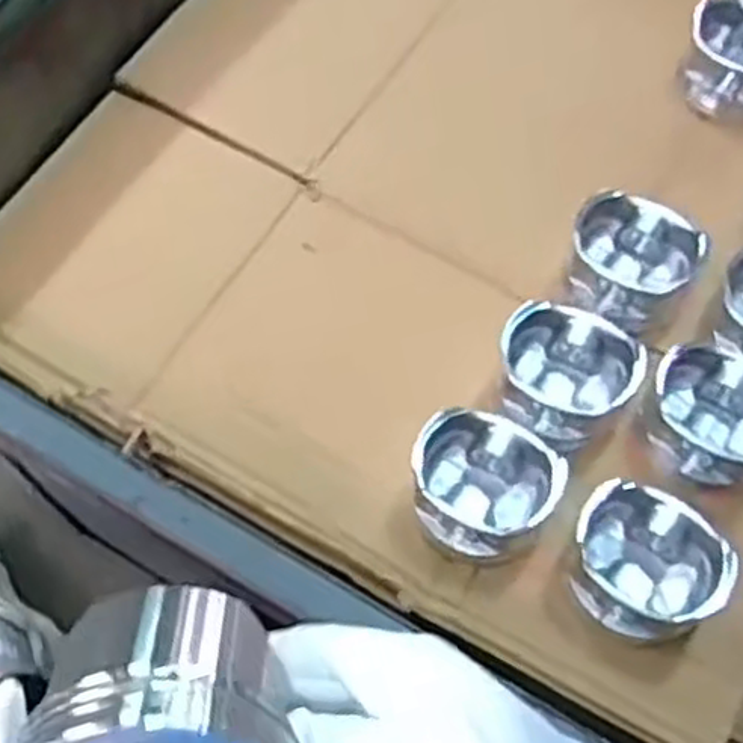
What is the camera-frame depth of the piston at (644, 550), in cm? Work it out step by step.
Opposite edges: (574, 559), (739, 561)
True span across the line of sight ≈ 8.5 cm
Span in pixels = sqrt((739 - 574)^2 + (561 - 559)^2) = 165 px
Focal length ≈ 1000 px
Distance from the camera = focal length * true span / span in pixels = 1000 * 8.5 / 165 = 51.5 cm
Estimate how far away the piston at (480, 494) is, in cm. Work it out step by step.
Opposite edges: (412, 475), (569, 475)
True span across the line of sight ≈ 8.5 cm
Span in pixels = 569 - 412 = 157 px
Distance from the camera = focal length * true span / span in pixels = 1000 * 8.5 / 157 = 54.1 cm
